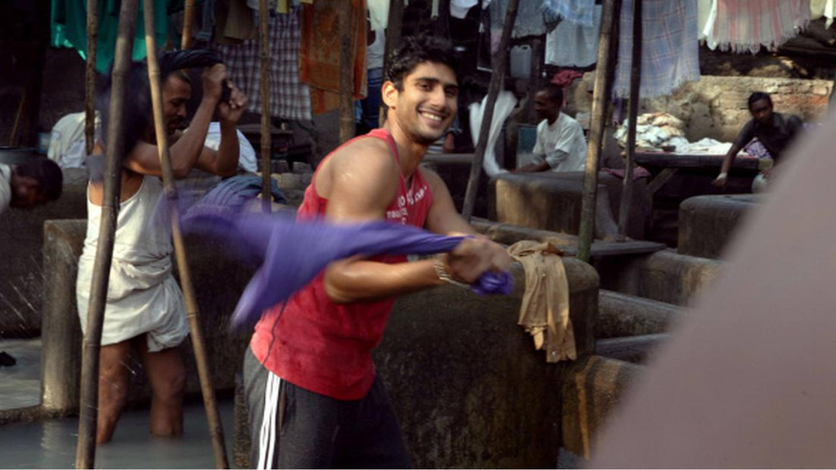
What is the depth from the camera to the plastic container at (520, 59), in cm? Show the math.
Opposite edges: (521, 45), (520, 78)
Actual size parallel to the image plane ≈ 39.1 cm
Size in the image = sqrt((521 - 520)^2 + (78 - 45)^2) = 33 px
Focal length ≈ 1320 px
Depth = focal length * actual size / size in the image = 1320 * 39.1 / 33 = 1564.0 cm
